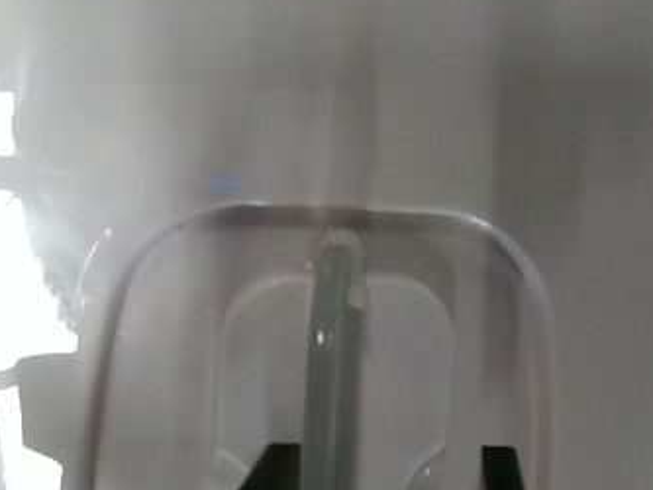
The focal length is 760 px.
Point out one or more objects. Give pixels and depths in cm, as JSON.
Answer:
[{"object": "box", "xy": [589, 79], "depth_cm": 15.1}]

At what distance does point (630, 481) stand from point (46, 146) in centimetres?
14.3

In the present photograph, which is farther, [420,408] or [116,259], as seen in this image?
[420,408]

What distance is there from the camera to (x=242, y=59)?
14.5 cm

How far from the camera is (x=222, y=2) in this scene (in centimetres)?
14.2

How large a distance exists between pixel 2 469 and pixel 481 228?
10.0 cm

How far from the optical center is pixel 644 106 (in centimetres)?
15.3

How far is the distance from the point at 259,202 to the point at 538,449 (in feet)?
0.28

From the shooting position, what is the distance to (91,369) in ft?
0.48

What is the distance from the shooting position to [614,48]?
152mm

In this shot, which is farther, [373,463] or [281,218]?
[373,463]

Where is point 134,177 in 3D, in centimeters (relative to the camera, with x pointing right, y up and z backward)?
(-3.5, 1.3, -14.5)

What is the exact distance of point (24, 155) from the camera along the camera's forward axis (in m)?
0.14

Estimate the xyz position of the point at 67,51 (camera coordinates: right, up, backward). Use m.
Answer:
(-0.045, 0.035, -0.141)

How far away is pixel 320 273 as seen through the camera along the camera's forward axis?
5.86 inches

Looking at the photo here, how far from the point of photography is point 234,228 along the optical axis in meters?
0.15

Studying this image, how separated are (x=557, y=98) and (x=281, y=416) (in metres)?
0.08
